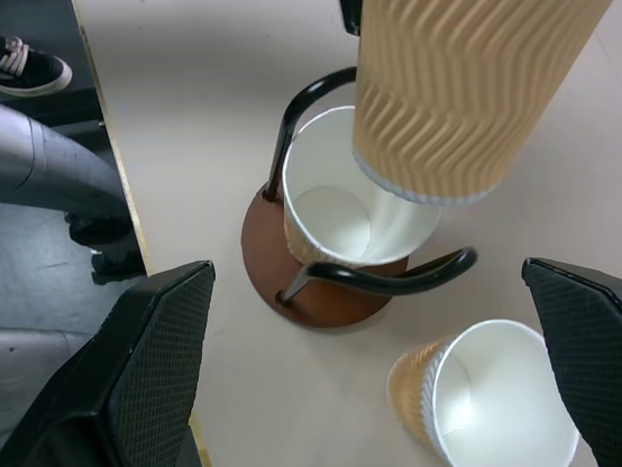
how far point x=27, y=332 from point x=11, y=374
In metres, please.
0.039 m
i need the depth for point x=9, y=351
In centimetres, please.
33.9 cm
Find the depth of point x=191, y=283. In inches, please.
3.5 in
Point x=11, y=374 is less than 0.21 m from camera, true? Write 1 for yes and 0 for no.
0
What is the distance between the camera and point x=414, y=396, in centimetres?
23.1 cm
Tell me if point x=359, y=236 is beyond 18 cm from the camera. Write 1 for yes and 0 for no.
1
